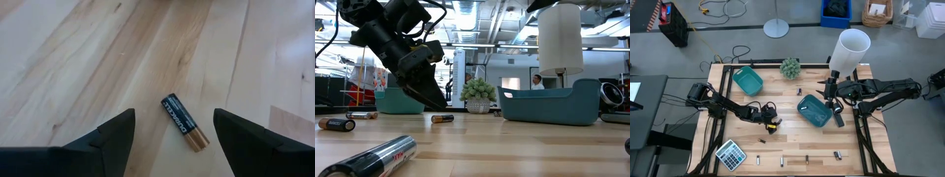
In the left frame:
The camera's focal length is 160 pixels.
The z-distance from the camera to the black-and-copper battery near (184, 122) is 5in.
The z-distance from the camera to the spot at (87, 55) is 6in.
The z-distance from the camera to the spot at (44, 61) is 5in.
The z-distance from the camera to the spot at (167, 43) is 6in.
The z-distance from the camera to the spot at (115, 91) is 5in.
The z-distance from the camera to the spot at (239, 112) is 6in.
